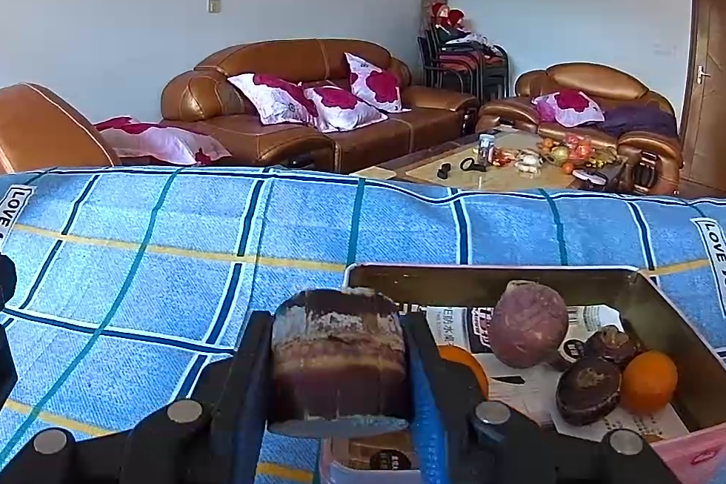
Input: I need the width of the similar dark-brown chunk.
Output: ~3.0 centimeters
Input: From where this photo was taken, how far away is the similar dark-brown chunk?
Output: ~9.2 centimeters
